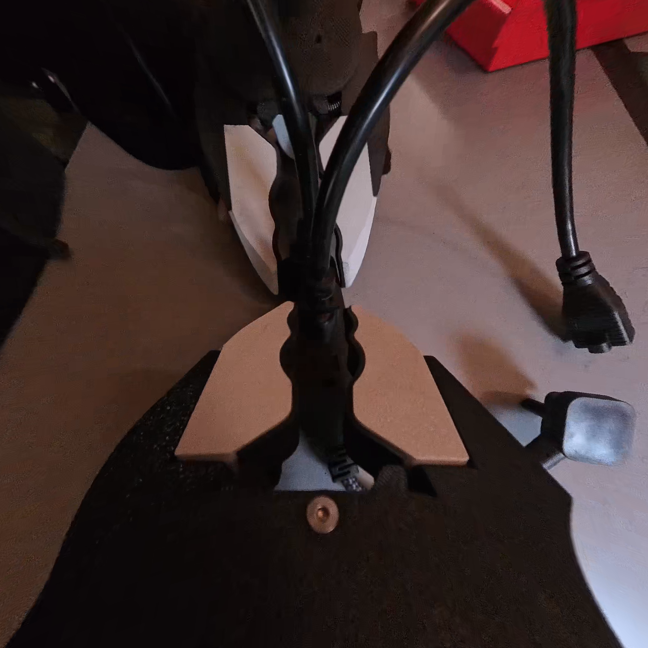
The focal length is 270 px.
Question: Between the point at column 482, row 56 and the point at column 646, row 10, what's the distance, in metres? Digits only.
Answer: 0.205

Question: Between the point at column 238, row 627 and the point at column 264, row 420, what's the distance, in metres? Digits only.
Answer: 0.038

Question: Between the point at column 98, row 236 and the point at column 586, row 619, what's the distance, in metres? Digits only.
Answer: 0.305

